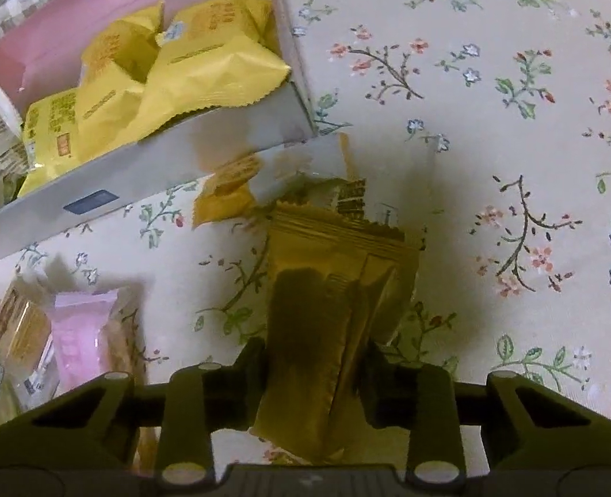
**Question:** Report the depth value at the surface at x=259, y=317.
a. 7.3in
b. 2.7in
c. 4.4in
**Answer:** a.

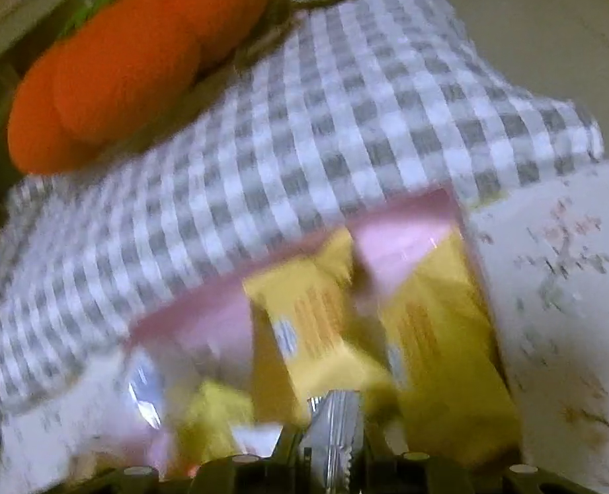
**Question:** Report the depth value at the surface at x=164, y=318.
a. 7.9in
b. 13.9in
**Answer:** b.

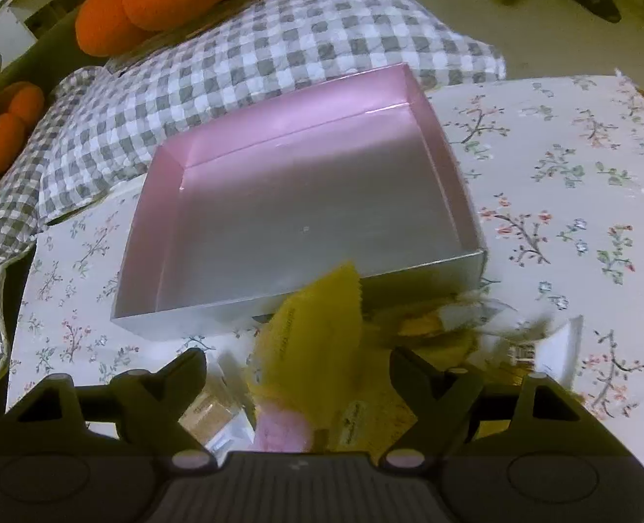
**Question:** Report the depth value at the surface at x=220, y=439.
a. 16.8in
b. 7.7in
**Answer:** b.

